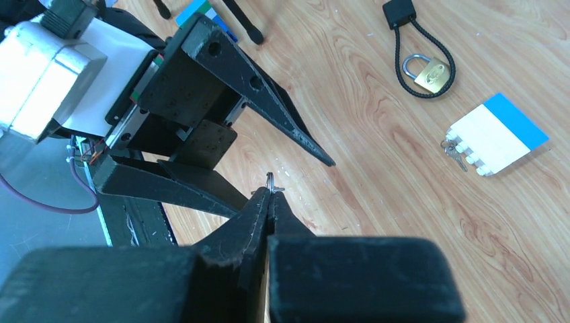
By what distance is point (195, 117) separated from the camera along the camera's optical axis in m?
0.187

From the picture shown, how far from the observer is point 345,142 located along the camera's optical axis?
1.245 ft

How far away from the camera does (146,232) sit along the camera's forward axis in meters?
0.477

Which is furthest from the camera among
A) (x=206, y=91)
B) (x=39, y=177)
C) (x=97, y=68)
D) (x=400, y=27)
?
(x=39, y=177)

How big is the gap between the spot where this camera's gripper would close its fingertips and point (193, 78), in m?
0.082

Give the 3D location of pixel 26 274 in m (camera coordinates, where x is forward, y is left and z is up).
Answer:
(0.032, 0.029, -0.013)

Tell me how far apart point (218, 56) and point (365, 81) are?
276 mm

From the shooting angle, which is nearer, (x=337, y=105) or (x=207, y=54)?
(x=207, y=54)

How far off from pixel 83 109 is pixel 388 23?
361 millimetres

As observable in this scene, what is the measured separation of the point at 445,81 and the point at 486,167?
0.110m

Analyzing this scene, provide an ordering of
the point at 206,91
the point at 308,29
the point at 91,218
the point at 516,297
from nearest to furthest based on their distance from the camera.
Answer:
the point at 206,91
the point at 516,297
the point at 308,29
the point at 91,218

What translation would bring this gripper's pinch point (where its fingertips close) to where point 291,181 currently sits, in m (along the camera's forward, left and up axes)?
(0.250, -0.019, -0.012)

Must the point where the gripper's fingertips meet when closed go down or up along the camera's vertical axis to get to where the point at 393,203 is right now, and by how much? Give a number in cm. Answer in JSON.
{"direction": "down", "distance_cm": 3.5}

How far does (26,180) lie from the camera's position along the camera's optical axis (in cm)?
62.1

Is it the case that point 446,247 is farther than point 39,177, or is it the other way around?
point 39,177

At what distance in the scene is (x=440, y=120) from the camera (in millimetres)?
341

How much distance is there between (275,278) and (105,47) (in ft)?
0.496

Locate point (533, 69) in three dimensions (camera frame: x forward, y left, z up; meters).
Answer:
(0.314, -0.276, 0.099)

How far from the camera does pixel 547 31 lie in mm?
315

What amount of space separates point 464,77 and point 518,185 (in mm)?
134

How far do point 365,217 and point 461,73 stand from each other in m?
0.206

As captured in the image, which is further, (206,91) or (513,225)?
(513,225)

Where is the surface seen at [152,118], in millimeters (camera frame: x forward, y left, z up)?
(179, 80, 26)

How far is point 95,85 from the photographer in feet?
0.477

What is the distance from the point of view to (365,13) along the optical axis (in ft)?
1.295

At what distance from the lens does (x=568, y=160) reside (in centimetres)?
29.2

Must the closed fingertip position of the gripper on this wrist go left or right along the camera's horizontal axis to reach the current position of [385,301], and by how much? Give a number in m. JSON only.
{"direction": "right", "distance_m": 0.017}
